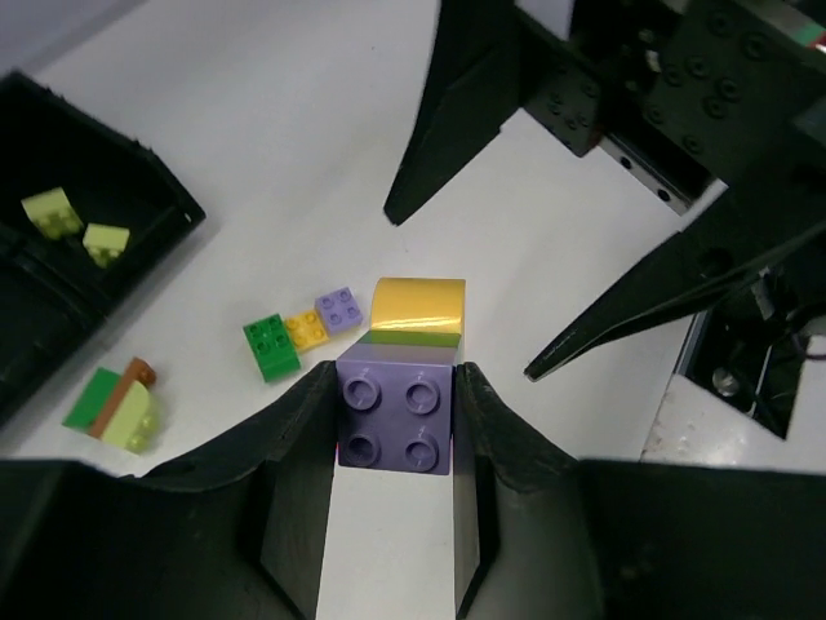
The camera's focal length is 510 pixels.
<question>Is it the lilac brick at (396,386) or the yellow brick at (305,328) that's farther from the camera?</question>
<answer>the yellow brick</answer>
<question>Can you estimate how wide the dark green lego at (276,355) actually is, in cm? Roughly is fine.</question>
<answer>3 cm</answer>
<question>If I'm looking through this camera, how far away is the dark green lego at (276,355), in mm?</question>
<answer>406 mm</answer>
